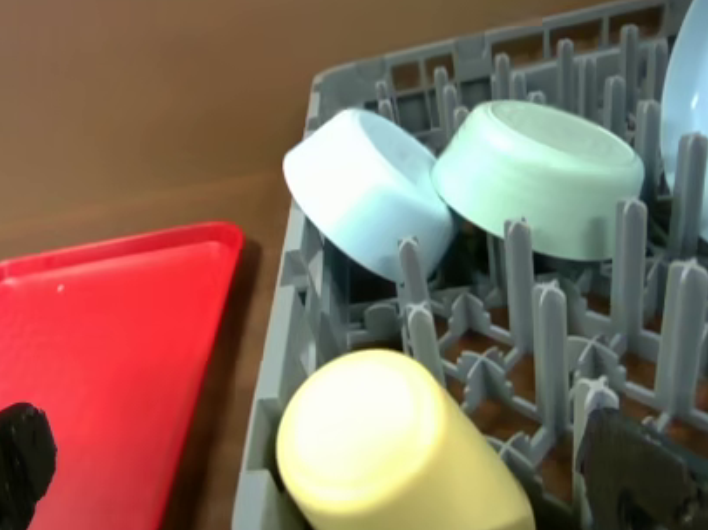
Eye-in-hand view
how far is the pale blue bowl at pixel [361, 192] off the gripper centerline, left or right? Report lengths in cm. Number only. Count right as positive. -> 2.4
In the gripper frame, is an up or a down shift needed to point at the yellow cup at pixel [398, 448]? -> down
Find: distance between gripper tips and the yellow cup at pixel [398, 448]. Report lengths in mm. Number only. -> 76
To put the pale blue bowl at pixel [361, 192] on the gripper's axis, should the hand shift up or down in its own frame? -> down
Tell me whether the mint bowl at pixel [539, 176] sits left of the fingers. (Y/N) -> N
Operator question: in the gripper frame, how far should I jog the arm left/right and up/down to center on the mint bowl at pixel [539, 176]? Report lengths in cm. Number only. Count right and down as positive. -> 11.2, 2.3
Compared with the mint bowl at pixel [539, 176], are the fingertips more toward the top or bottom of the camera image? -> bottom
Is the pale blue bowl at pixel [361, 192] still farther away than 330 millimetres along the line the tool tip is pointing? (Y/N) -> N
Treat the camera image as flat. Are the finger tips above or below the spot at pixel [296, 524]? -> above
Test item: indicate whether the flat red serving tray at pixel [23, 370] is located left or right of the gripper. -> left
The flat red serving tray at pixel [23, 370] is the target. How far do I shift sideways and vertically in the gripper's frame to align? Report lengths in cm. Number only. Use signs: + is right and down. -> -22.0, 20.3
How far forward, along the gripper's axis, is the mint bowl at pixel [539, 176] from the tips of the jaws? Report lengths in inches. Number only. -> 7.7
